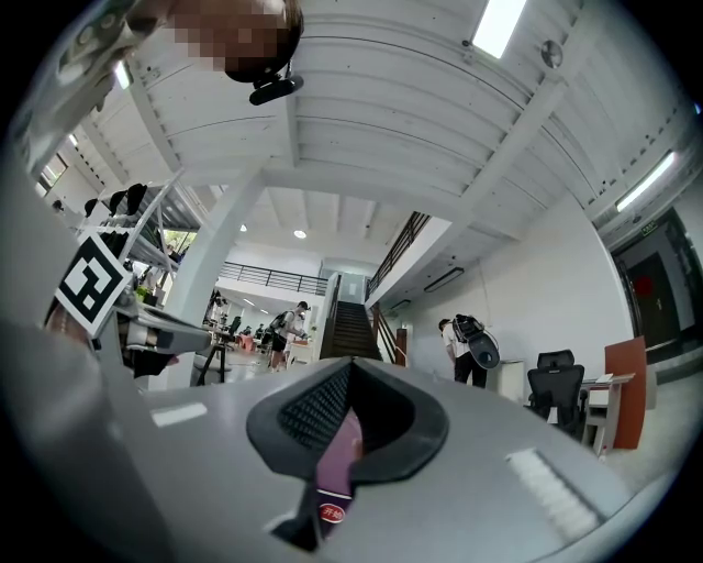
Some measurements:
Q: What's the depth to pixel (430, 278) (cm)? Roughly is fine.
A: Approximately 362 centimetres
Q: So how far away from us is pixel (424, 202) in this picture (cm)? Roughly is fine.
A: Approximately 163 centimetres
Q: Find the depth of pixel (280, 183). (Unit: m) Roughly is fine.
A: Approximately 1.56 metres
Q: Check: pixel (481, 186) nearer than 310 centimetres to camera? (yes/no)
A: Yes
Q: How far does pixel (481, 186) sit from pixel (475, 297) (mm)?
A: Approximately 2071 millimetres
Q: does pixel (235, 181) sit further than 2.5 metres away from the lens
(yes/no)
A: No
